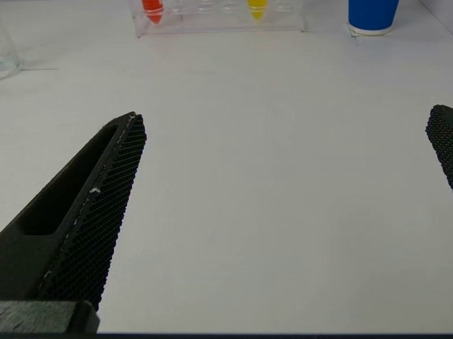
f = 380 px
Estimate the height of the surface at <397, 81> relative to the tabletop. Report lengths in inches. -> 0.0 in
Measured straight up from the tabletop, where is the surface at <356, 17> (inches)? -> 0.9 in
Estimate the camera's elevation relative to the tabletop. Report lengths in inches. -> 8.4 in
